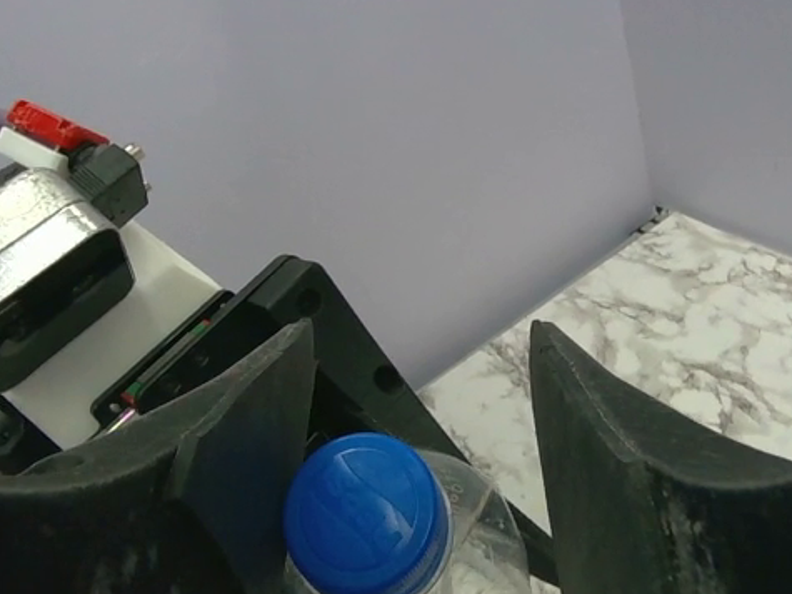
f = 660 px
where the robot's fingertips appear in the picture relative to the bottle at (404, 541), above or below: Above
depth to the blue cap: 0.115 m
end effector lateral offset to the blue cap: Left 0.009 m
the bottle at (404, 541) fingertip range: 0.048 m
